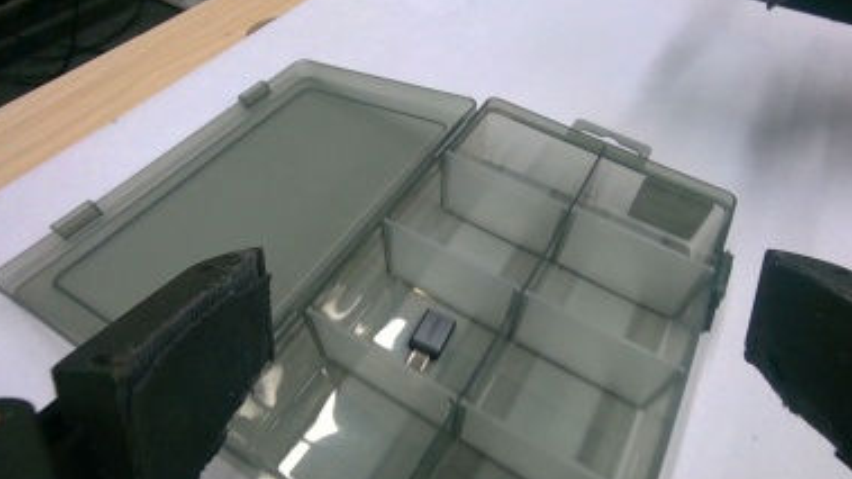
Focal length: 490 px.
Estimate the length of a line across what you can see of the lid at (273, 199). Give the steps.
Real span ~ 20.5 cm
Endpoints: (71, 340), (431, 90)
Apparent span = sqrt((431 - 71)**2 + (340 - 90)**2) = 438 px
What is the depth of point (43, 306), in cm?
20.7
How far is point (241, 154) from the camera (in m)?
0.27
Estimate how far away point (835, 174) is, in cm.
30.0
